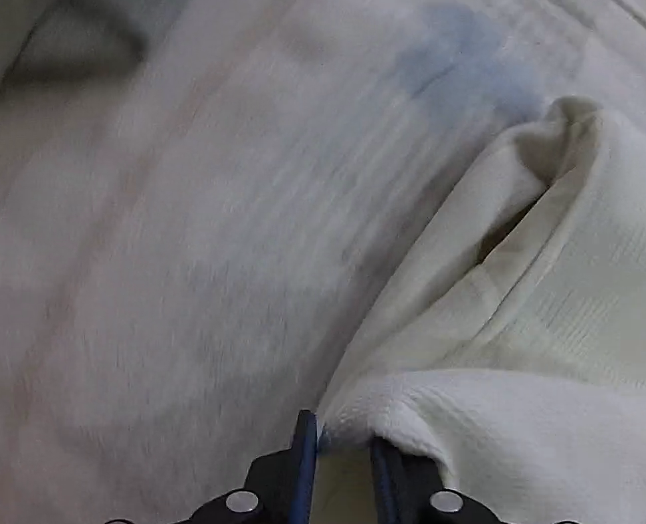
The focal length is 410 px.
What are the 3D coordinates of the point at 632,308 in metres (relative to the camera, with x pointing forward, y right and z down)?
(0.154, 0.148, 0.017)

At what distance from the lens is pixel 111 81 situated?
170 mm

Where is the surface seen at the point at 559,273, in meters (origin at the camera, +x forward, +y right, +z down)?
(0.149, 0.097, 0.002)

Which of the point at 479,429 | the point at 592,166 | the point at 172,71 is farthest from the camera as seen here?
the point at 172,71

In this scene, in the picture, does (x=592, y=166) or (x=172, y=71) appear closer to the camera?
(x=592, y=166)

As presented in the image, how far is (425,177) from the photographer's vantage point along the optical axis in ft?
0.564

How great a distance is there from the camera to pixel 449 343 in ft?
0.453

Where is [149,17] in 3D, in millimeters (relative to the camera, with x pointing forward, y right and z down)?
(176, -92, -134)

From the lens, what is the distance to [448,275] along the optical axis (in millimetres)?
154

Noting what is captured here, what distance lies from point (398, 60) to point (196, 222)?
4.77 inches

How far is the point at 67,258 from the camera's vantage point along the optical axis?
0.158 metres

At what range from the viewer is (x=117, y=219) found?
16.2cm

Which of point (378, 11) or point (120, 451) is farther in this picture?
point (378, 11)

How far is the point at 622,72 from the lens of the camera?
0.661 ft

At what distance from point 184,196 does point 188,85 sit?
0.184 ft

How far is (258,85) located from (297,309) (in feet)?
0.338

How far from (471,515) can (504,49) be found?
0.220 metres

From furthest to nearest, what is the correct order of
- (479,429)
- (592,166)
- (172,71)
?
1. (172,71)
2. (592,166)
3. (479,429)

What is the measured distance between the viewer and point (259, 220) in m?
0.166

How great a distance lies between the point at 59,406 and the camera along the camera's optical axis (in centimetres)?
14.8

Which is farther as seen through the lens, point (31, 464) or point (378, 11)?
point (378, 11)

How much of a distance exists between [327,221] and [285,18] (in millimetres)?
111

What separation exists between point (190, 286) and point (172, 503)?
95 mm
